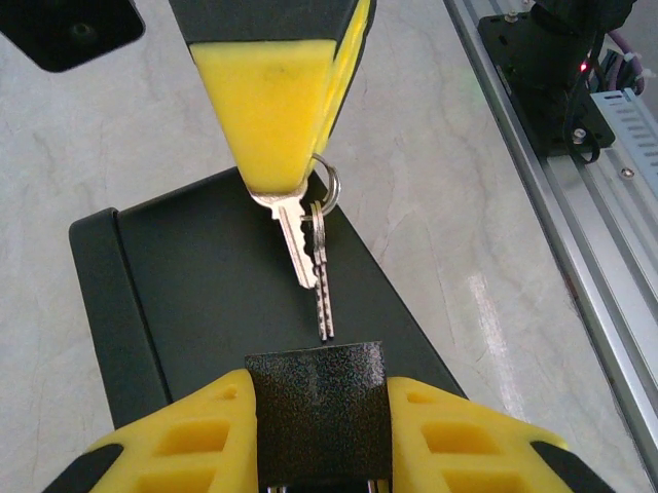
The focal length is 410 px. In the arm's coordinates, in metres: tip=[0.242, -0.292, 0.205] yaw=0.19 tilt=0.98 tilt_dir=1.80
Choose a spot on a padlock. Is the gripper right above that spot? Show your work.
Padlock: at (320, 406)
Going straight down, the gripper lands at: (326, 400)
Offset right in the picture ~ -0.001 m
Offset up in the picture ~ -0.003 m
Picture right, in the arm's axes = (cos(yaw), sin(yaw)) = (cos(0.19), sin(0.19)) = (0.982, 0.189)
Picture up, in the arm's axes = (-sin(yaw), cos(yaw)) = (-0.189, 0.982)
Move = offset right * picture right + offset up * picture up = -0.001 * (0.982, 0.189) + (-0.003) * (-0.189, 0.982) = (0.000, -0.003) m
Goal = tip + move = (0.242, -0.292) + (0.000, -0.003) = (0.242, -0.295) m
Distance to move = sqrt(0.000**2 + (-0.003)**2) = 0.003 m
Lined up (within 0.02 m)? 0.003 < 0.02, so yes
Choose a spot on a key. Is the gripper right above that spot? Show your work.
Key: at (299, 252)
Going straight down, the gripper lands at: (326, 400)
Offset right in the picture ~ -0.005 m
Offset up in the picture ~ 0.036 m
Picture right, in the arm's axes = (cos(yaw), sin(yaw)) = (cos(0.19), sin(0.19)) = (0.982, 0.189)
Picture up, in the arm's axes = (-sin(yaw), cos(yaw)) = (-0.189, 0.982)
Move = offset right * picture right + offset up * picture up = -0.005 * (0.982, 0.189) + 0.036 * (-0.189, 0.982) = (-0.012, 0.034) m
Goal = tip + move = (0.242, -0.292) + (-0.012, 0.034) = (0.230, -0.258) m
Distance to move = sqrt((-0.012)**2 + 0.034**2) = 0.036 m
Lined up (within 0.02 m)? 0.036 >= 0.02, so no
